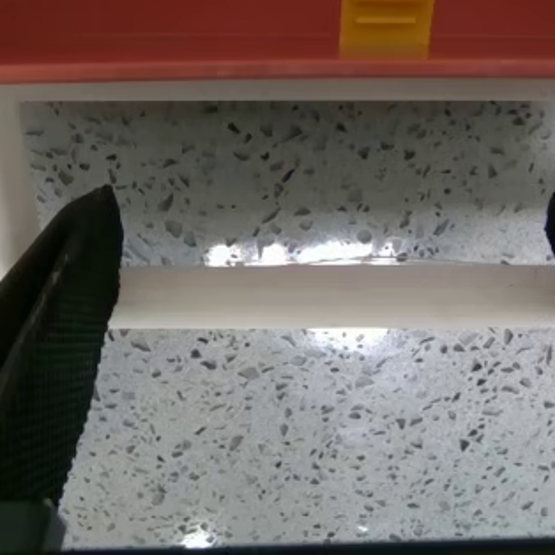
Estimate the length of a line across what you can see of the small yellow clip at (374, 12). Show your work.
Physical span ≈ 1.5 cm
Endpoints: (341, 11), (431, 16)
Span in the image = sqrt((431 - 341)^2 + (16 - 11)^2) = 90 px
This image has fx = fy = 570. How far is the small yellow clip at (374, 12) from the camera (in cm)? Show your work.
Depth = focal length * physical span / span in the image = 570 * 1.5 / 90 = 9.5 cm
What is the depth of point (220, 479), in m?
0.177
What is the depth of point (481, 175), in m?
0.144
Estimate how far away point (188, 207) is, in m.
0.145
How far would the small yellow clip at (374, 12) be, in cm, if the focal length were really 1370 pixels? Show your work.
Depth = focal length * physical span / span in the image = 1370 * 1.5 / 90 = 22.8 cm
